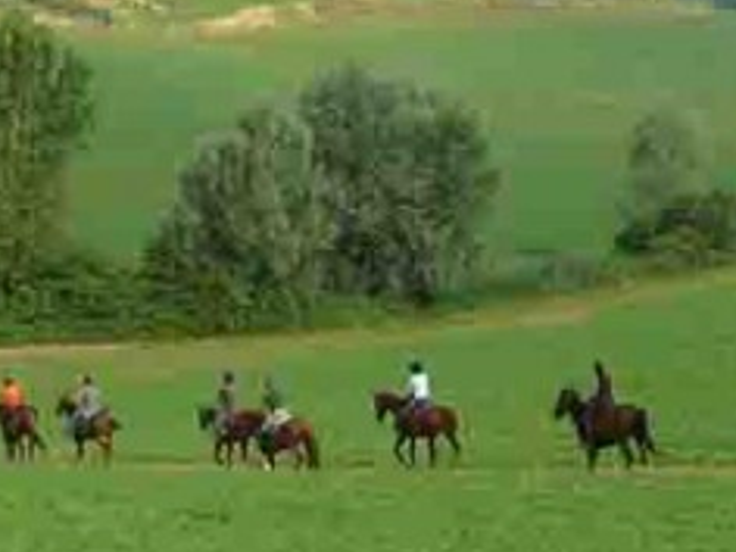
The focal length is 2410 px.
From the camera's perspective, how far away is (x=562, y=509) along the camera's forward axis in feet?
99.0

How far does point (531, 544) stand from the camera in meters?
26.9

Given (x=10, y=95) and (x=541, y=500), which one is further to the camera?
(x=10, y=95)

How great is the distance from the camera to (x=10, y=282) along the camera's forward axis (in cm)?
7263

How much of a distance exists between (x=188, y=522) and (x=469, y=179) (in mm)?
47661

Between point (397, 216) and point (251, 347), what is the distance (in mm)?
9616

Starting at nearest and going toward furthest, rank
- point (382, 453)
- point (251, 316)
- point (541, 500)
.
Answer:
point (541, 500) → point (382, 453) → point (251, 316)

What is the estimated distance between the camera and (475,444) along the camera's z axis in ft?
137

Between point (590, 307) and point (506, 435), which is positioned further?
point (590, 307)

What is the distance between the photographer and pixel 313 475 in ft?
117

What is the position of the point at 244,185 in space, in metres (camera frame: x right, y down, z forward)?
(-3.66, -2.71, 72.25)

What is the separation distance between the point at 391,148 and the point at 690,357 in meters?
26.8

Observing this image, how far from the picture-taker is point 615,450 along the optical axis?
40021mm

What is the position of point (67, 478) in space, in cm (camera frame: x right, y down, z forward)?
(-423, 286, 3445)

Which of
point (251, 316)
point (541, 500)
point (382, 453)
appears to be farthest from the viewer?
point (251, 316)

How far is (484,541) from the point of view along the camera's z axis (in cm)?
2713

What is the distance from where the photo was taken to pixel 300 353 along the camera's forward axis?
64505 millimetres

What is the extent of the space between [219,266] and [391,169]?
7.26 meters

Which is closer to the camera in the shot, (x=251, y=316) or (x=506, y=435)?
(x=506, y=435)

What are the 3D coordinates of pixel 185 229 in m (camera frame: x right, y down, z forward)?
(-5.41, -1.40, 72.14)

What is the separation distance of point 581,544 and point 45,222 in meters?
48.1

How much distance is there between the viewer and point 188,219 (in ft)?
237

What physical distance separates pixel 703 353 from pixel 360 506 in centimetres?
2249
